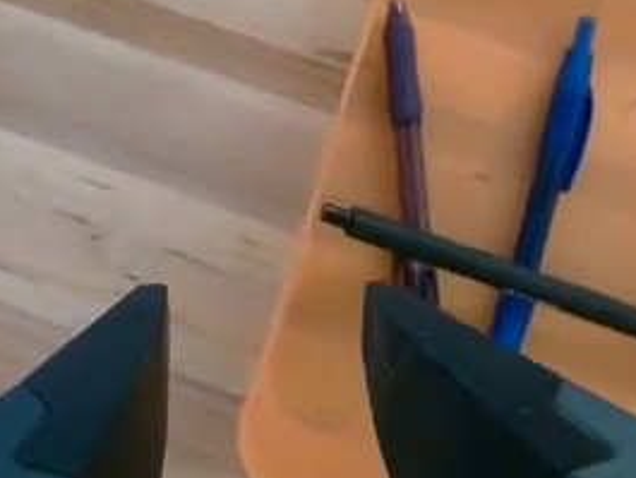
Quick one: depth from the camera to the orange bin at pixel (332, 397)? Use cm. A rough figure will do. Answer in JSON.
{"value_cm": 27}
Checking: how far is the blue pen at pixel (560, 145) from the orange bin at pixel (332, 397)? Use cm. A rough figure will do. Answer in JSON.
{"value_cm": 12}
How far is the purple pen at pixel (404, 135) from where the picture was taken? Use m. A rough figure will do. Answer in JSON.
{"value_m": 0.28}
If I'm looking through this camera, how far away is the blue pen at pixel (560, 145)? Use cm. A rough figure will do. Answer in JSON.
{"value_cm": 28}
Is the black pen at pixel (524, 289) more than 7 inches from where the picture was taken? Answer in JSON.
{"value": true}
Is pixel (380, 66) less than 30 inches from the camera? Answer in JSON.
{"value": true}
